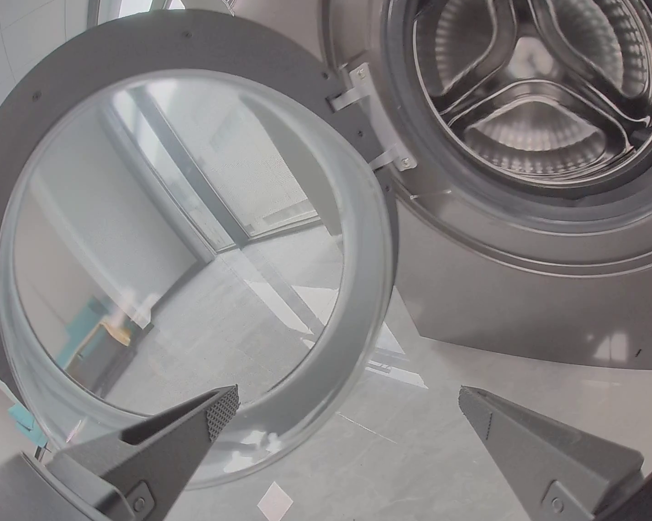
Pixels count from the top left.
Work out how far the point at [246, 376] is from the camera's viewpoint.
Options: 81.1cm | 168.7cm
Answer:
81.1cm
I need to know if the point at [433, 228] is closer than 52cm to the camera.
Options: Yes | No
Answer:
Yes
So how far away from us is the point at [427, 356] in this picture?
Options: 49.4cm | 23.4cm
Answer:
49.4cm
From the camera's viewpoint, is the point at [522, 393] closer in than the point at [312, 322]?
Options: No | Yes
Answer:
Yes
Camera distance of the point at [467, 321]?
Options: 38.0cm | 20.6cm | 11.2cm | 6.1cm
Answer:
38.0cm
